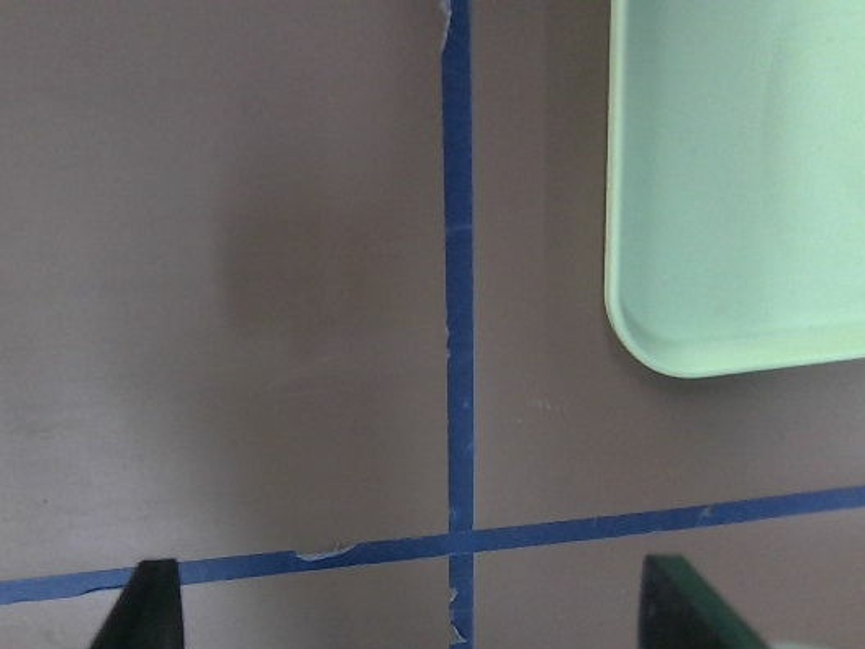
In the tool frame, the up-or-down offset from the tool line to the mint-green tray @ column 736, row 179 is 8.8 cm up.
The mint-green tray lies to the gripper's right.
The fingertips would come level with the mint-green tray after a forward move of 12.8 cm.
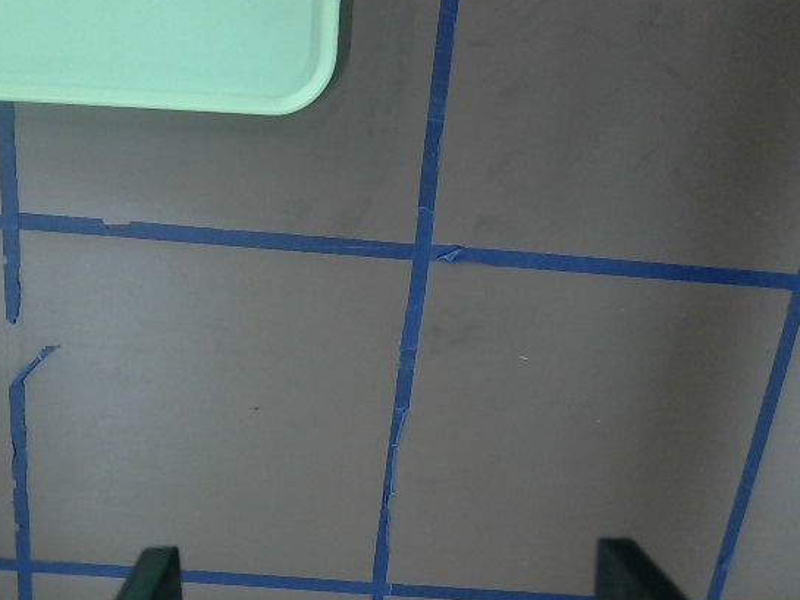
In the tool frame, the up-or-down offset from the tool line to the mint-green tray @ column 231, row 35 is 18.6 cm up.
The mint-green tray lies to the gripper's left.
The fingertips would come level with the mint-green tray after a forward move of 23.1 cm.
